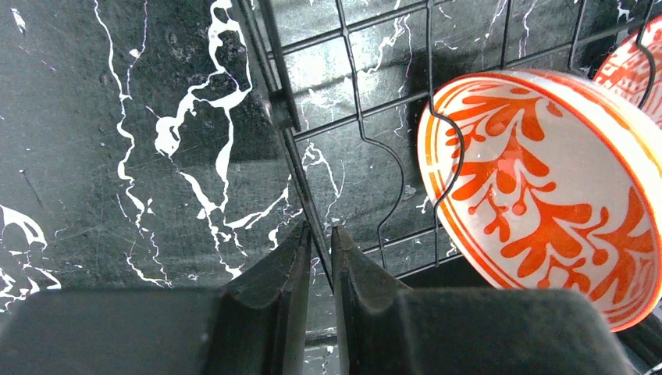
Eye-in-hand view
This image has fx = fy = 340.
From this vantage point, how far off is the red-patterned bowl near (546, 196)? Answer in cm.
Close to 16.2 centimetres.

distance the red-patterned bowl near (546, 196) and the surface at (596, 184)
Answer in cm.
It's about 2.3 centimetres.

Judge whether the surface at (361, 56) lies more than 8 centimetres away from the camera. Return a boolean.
True

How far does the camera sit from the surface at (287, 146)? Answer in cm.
The camera is 17.7 centimetres from the surface at (287, 146).

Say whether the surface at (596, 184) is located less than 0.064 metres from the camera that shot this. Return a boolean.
False

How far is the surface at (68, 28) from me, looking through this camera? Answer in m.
0.126 metres, roughly.

